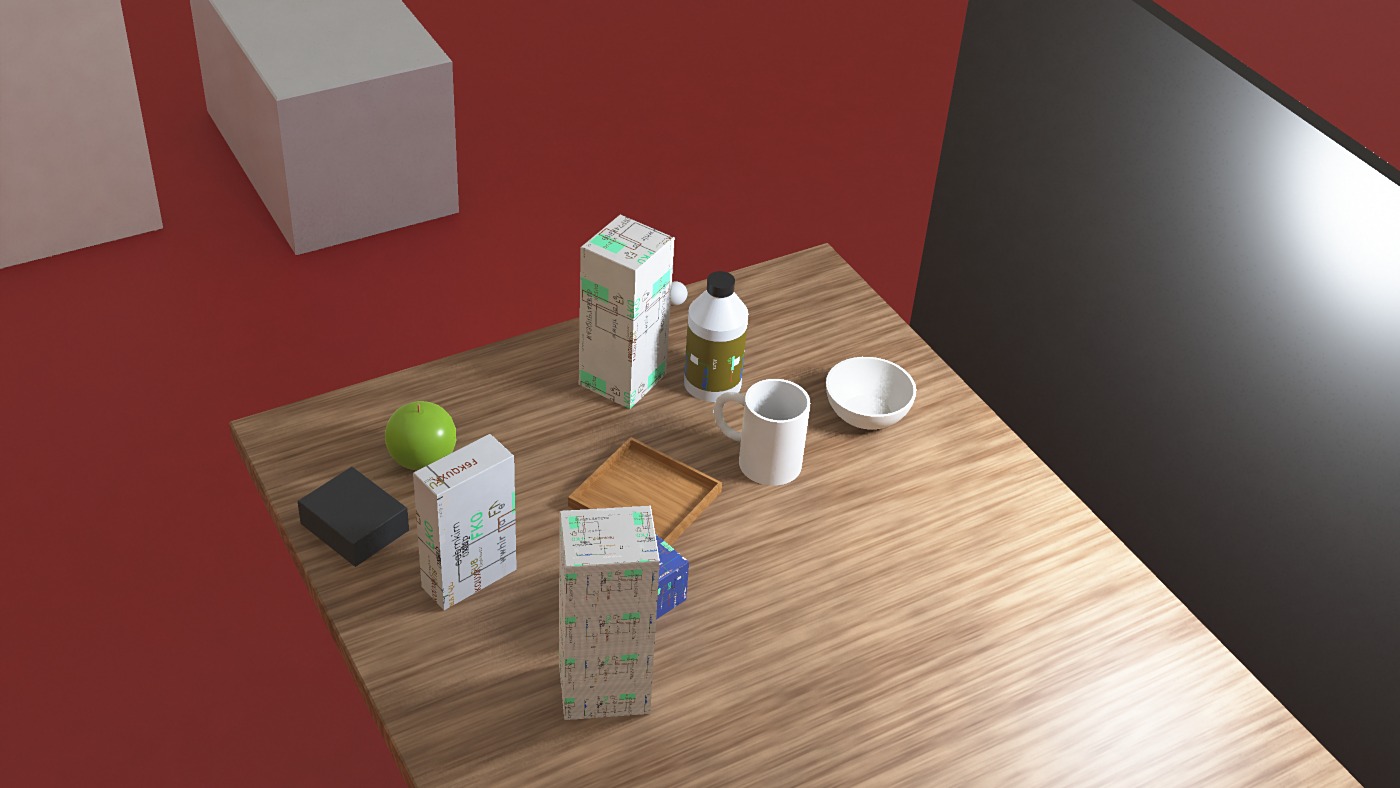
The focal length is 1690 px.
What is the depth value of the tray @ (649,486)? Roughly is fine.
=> 177 centimeters from the camera.
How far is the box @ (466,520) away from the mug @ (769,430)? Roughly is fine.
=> It comes to 34 centimeters.
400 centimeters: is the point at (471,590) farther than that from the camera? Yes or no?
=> No.
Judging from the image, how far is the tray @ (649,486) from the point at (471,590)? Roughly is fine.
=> Straight line: 23 centimeters.
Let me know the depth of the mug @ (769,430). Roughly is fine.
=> About 173 centimeters.
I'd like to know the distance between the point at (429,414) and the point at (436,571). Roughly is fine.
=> My estimate is 20 centimeters.
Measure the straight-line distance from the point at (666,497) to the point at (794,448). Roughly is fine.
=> Straight line: 14 centimeters.
